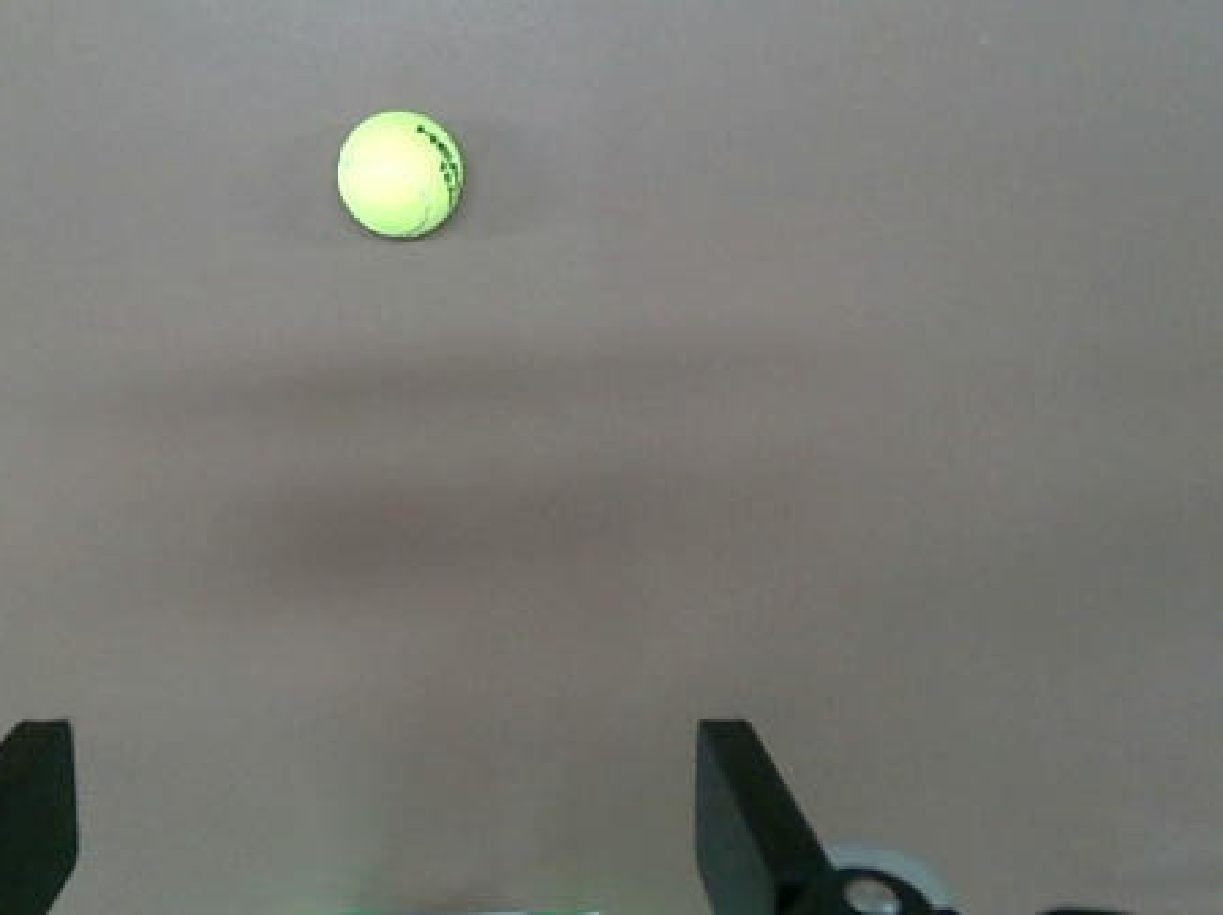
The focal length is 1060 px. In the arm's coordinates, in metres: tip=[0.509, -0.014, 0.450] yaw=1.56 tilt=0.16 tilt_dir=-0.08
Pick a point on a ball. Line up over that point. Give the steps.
Ball: pixel (401, 178)
Where the gripper would land: (444, 256)
Gap right in the picture ≈ -0.020 m
Gap up in the picture ≈ 0.049 m
Picture right, in the arm's axes = (cos(yaw), sin(yaw)) = (cos(1.56), sin(1.56)) = (0.011, 1.000)
Picture up, in the arm's axes = (-sin(yaw), cos(yaw)) = (-1.000, 0.011)
Move = gap right × picture right + gap up × picture up = -0.020 × (0.011, 1.000) + 0.049 × (-1.000, 0.011) = (-0.049, -0.019) m
Goal = tip + move = (0.509, -0.014) + (-0.049, -0.019) = (0.460, -0.033) m
Distance to move = √((-0.049)² + (-0.019)²) = 0.053 m
Already lined up (within 0.02 m)? 0.053 ≥ 0.02, so no
